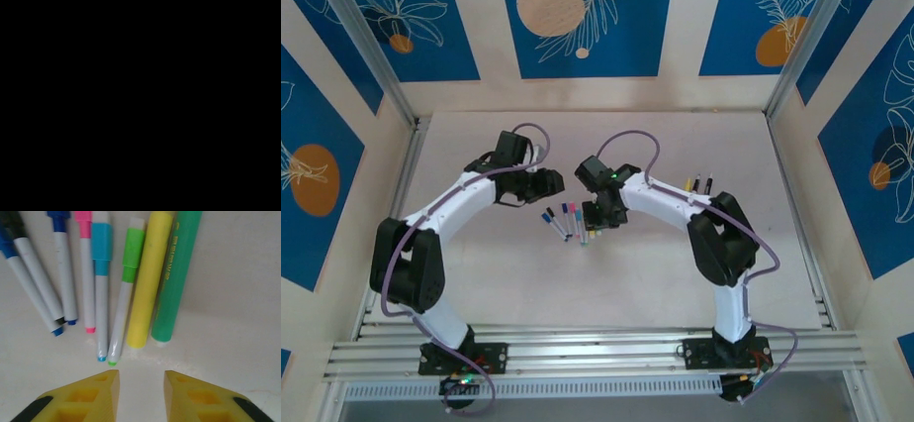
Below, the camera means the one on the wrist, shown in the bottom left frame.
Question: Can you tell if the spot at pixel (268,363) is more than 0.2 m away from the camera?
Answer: Nope

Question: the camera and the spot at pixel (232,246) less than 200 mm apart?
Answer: Yep

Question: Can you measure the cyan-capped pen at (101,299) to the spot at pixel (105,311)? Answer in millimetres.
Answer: 10 mm

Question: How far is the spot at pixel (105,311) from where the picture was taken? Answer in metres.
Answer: 0.136 m

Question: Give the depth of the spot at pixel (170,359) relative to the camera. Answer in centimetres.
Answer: 14.4 cm

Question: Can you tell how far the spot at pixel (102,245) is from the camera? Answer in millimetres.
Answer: 119 mm

